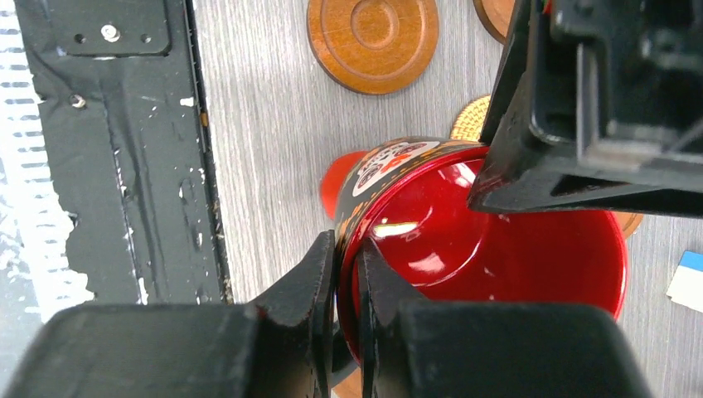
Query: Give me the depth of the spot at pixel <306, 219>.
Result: 30.7 centimetres
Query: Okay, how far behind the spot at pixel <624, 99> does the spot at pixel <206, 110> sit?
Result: 21.8 centimetres
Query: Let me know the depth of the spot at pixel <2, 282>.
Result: 25.6 centimetres
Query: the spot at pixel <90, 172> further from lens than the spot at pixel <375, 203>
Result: yes
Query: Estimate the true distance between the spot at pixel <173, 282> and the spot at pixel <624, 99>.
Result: 30.8 centimetres
